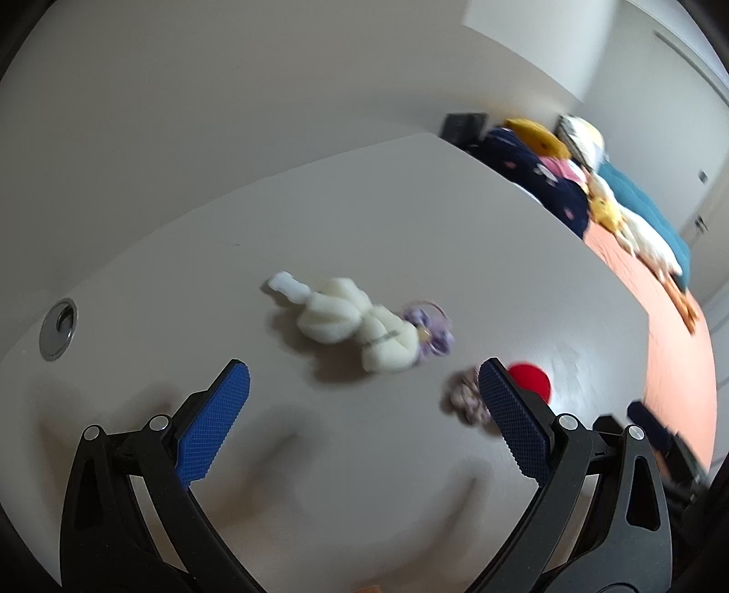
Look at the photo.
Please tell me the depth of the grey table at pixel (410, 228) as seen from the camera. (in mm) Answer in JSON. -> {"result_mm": 266}
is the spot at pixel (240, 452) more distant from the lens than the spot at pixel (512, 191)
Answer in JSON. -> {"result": false}
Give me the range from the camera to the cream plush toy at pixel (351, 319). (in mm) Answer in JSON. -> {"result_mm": 164}
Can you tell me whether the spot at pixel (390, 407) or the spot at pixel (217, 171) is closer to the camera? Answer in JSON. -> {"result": "spot at pixel (390, 407)"}
